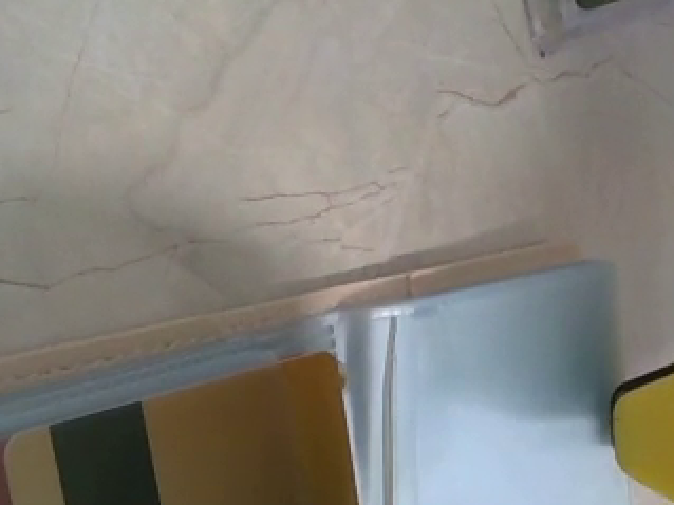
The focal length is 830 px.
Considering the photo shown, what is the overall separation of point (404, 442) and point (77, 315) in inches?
2.48

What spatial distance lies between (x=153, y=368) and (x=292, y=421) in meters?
0.023

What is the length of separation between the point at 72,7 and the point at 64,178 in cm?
2.4

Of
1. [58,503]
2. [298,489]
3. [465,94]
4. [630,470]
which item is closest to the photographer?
[58,503]

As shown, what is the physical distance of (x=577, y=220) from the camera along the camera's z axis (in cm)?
20.1

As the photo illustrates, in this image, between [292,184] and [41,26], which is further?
[292,184]

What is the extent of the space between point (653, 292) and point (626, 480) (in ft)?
0.212

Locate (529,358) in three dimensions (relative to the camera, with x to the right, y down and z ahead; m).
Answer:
(0.039, 0.021, 0.165)

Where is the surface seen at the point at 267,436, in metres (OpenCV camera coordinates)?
(-0.010, 0.028, 0.125)

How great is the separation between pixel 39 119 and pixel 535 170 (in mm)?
113

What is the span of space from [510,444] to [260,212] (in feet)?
0.224

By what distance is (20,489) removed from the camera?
0.104m

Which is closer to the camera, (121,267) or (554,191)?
(121,267)

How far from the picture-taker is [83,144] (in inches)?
4.76

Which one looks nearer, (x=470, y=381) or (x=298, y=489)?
(x=298, y=489)

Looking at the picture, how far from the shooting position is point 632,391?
15.2 centimetres

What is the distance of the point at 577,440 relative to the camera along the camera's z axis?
17.1 cm

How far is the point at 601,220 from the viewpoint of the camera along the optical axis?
8.17 inches

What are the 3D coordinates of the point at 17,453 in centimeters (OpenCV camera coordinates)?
(-4.0, 2.5, 10.5)

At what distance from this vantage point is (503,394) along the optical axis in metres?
0.161

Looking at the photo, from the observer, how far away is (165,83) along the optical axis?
13.0 centimetres

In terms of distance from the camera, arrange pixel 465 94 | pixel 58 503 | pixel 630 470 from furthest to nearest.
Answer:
1. pixel 465 94
2. pixel 630 470
3. pixel 58 503

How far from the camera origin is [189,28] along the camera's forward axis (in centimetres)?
13.4
